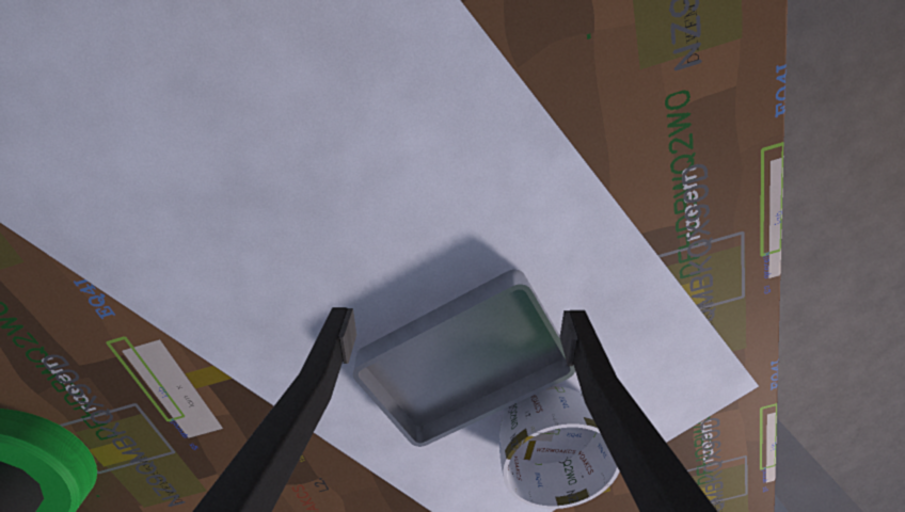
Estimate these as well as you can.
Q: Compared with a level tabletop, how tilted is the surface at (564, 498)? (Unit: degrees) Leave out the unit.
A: 89
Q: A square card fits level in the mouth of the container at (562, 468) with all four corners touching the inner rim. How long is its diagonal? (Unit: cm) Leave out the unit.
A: 6.8
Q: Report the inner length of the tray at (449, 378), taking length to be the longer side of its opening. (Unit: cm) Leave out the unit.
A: 10.7
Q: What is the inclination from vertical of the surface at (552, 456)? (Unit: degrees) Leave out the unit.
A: 90
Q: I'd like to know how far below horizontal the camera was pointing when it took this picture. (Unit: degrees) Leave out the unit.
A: 64
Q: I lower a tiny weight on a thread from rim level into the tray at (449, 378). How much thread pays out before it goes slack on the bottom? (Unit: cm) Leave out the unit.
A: 1.4
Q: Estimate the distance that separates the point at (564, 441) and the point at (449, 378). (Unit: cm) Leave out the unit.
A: 9.5
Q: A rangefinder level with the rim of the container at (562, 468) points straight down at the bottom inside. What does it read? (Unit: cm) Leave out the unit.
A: 3.0
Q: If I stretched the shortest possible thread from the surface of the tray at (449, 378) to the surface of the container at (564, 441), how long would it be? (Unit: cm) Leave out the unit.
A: 0.9
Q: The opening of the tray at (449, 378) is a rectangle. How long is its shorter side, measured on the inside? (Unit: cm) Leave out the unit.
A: 6.8
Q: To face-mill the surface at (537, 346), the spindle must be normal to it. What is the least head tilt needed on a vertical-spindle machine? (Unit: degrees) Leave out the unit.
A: 0
